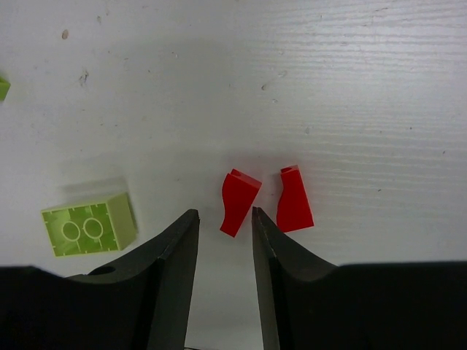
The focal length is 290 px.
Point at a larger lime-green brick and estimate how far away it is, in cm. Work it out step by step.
Position in the image: (98, 225)
Edges: (49, 236), (133, 219)
Size in the image = √((133 − 49)² + (236 − 219)²) = 86 px
True size ≈ 5.2 cm
Distance = focal length × true size / size in the image = 290 × 5.2 / 86 = 17.5 cm
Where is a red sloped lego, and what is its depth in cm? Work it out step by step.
Position in the image: (241, 189)
Edges: (221, 226), (246, 175)
Size in the image = √((246 − 221)² + (226 − 175)²) = 57 px
True size ≈ 3.2 cm
Distance = focal length × true size / size in the image = 290 × 3.2 / 57 = 16.3 cm
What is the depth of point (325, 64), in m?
0.15
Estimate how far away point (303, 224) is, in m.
0.15
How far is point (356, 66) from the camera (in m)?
0.15
